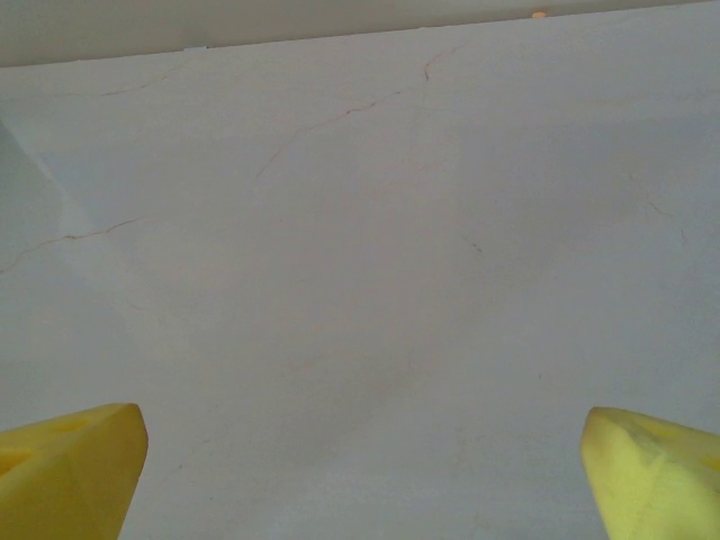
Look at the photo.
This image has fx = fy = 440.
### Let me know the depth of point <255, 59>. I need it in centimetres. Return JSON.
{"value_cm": 37}

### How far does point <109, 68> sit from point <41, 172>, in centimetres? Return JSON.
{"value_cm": 15}

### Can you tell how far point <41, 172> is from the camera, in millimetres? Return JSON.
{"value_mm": 302}

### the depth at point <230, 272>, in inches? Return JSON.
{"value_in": 9}

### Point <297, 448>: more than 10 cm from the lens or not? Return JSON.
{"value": true}

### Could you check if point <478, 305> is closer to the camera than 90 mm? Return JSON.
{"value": false}

